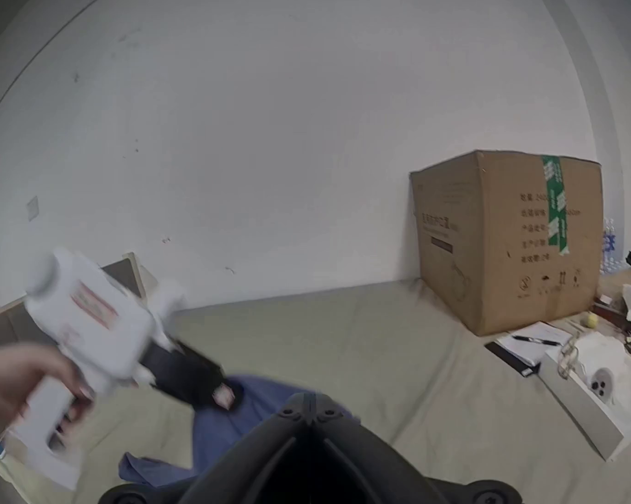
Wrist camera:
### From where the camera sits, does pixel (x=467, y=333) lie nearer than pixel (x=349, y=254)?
Yes

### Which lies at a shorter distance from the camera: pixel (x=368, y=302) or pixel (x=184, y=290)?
Pixel (x=368, y=302) is closer.

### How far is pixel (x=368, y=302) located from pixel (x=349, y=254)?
Around 29.8 cm.

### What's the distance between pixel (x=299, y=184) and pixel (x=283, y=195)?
The distance is about 9.0 cm.

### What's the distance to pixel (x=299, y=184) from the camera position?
It's 116.7 cm away.

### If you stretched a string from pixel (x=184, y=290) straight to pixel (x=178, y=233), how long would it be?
Around 31.1 cm.

